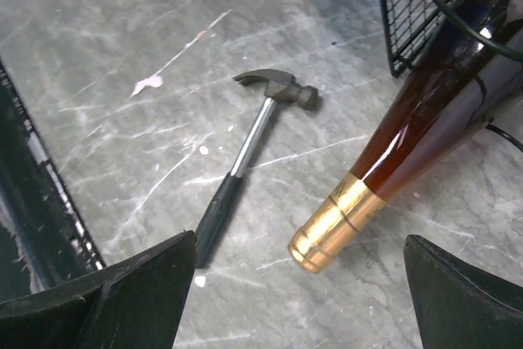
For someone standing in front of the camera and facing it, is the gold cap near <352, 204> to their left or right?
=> Left
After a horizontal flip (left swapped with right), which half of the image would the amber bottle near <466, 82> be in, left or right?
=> Left
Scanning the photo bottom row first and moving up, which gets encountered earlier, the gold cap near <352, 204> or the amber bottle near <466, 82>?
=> The gold cap
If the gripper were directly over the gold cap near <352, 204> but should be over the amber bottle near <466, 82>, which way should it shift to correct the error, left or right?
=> Right
